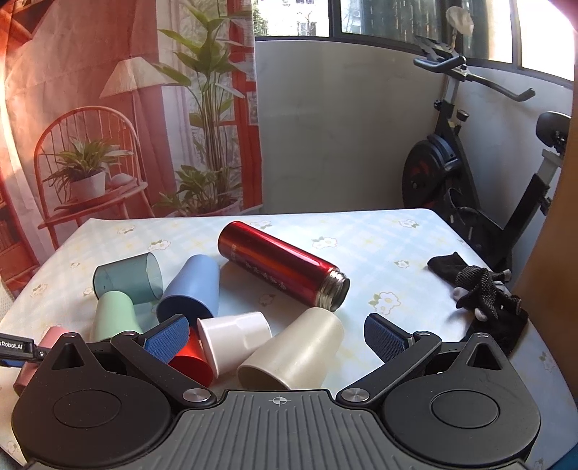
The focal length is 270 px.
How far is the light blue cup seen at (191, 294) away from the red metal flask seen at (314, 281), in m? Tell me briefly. Estimated: 0.132 metres.
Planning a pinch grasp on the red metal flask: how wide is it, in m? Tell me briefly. Around 0.054 metres across.
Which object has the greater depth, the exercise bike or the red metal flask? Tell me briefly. Probably the exercise bike.
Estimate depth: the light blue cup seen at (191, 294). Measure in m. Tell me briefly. Maybe 0.259 metres.
